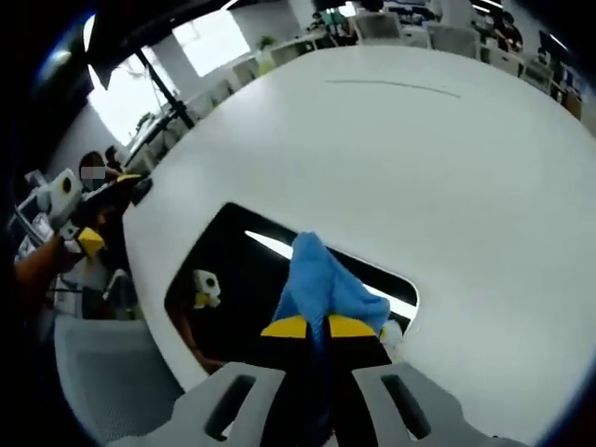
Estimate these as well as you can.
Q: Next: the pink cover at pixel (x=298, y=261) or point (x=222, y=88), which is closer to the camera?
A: I don't see the pink cover anywhere in the frame.
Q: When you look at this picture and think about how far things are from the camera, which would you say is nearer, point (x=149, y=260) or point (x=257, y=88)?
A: Of point (x=149, y=260) and point (x=257, y=88), the lower depth value goes to point (x=149, y=260).
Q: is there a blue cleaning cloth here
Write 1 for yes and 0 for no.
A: 1
